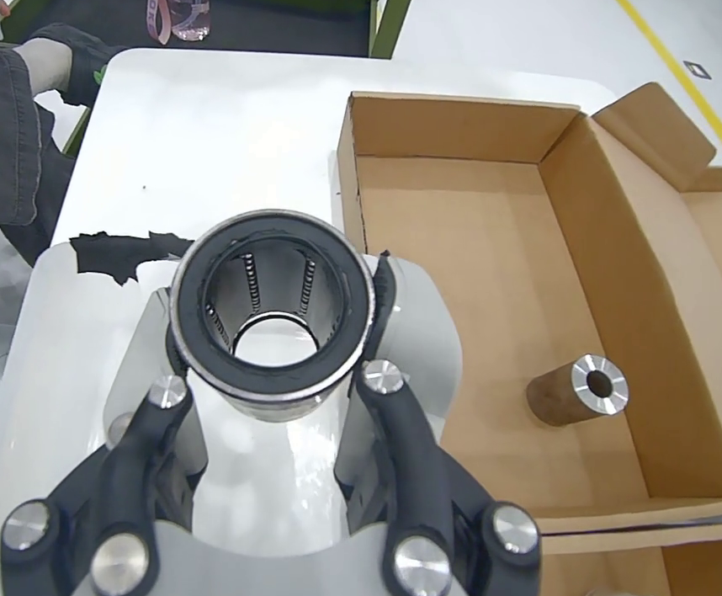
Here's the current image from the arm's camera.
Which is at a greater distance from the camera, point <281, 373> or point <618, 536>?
Point <618, 536>
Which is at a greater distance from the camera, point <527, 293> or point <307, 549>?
Point <527, 293>
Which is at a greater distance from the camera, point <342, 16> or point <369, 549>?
Point <342, 16>
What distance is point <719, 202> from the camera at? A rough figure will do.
About 485 millimeters
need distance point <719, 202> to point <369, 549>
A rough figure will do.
About 598 millimeters
